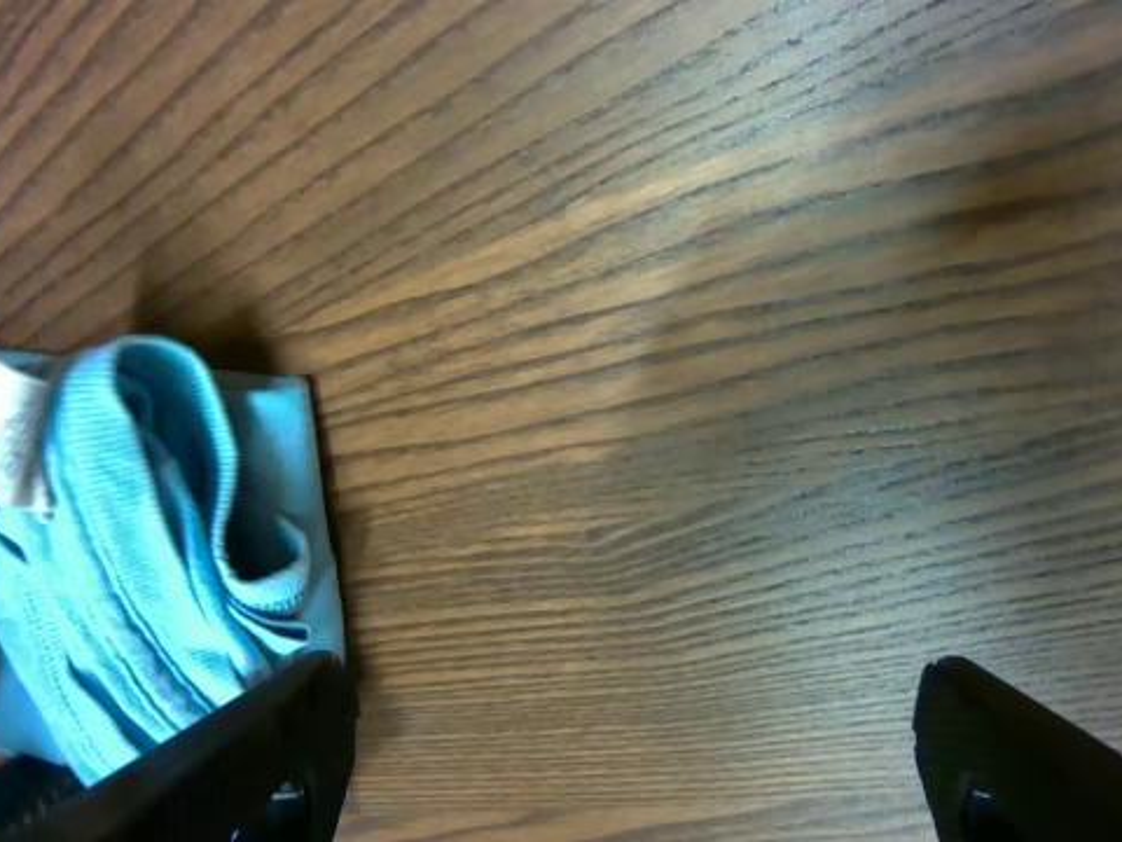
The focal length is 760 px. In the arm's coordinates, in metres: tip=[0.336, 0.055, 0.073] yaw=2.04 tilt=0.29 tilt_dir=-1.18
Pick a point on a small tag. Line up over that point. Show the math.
Small tag: pixel (3, 394)
Going straight down, the gripper lands at: (742, 435)
Gap right in the picture ≈ -0.172 m
Gap up in the picture ≈ 0.003 m
Picture right, in the arm's axes = (cos(yaw), sin(yaw)) = (cos(2.04), sin(2.04)) = (-0.452, 0.892)
Picture up, in the arm's axes = (-sin(yaw), cos(yaw)) = (-0.892, -0.452)
Move = gap right × picture right + gap up × picture up = -0.172 × (-0.452, 0.892) + 0.003 × (-0.892, -0.452) = (0.075, -0.155) m
Goal = tip + move = (0.336, 0.055) + (0.075, -0.155) = (0.411, -0.100) m
Length of the move = √(0.075² + (-0.155)²) = 0.172 m
Already lined up (within 0.02 m)? 0.172 ≥ 0.02, so no
